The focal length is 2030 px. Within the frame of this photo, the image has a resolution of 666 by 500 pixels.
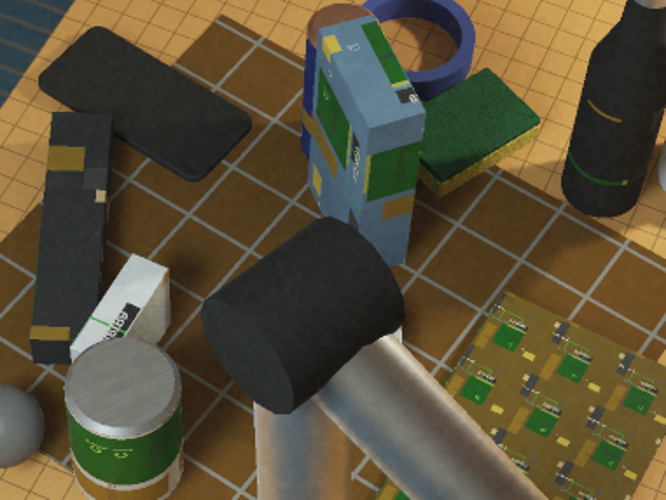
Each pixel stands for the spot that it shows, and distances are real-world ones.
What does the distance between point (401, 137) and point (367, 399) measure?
0.45 m

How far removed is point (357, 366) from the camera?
0.92 meters

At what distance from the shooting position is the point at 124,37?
5.228 ft

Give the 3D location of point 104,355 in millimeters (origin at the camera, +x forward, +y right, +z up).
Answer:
(1293, -146, -67)

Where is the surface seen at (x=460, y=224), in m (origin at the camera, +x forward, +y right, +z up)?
(1.503, 0.094, 0.019)

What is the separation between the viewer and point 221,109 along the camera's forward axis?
154.4 cm

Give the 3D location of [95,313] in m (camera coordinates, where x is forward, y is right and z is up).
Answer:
(1.359, -0.159, -0.043)

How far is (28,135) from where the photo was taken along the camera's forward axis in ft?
5.03

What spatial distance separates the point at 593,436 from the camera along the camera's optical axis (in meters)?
1.39

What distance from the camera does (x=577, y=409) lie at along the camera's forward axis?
140.5 centimetres

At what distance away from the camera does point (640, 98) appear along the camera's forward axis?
1.40 meters

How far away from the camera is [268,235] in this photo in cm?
148.9

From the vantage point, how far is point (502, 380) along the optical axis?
55.73 inches
